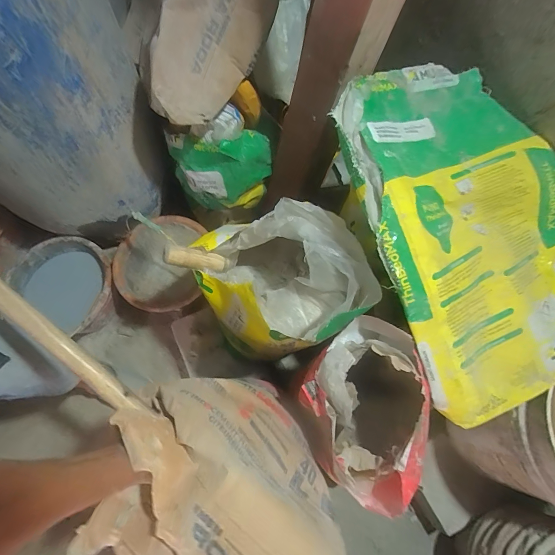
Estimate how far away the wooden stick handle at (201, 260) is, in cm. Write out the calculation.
Opposite edges: (164, 254), (230, 264)
Physical size ≈ 11.7 cm
Size in pixels = sqrt((230 - 164)^2 + (264 - 254)^2) = 67 px
Focal length ≈ 340 px
Depth = focal length * physical size / size in pixels = 340 * 11.7 / 67 = 59.4 cm
